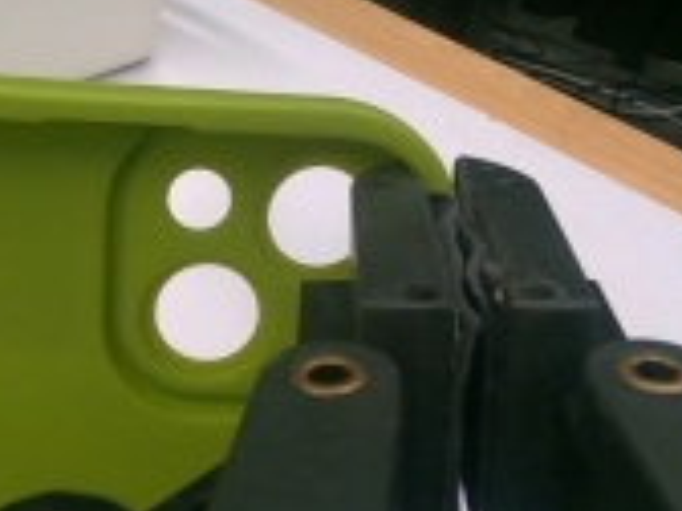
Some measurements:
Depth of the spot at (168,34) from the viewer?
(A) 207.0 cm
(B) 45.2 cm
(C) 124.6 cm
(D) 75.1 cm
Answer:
B
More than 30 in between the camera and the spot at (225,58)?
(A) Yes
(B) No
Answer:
B
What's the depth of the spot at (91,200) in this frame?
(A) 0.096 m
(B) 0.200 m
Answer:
A
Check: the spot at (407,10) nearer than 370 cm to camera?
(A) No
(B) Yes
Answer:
B
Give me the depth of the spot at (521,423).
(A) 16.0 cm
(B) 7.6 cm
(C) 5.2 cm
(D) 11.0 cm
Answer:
B
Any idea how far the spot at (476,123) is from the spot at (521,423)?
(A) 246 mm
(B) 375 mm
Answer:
B
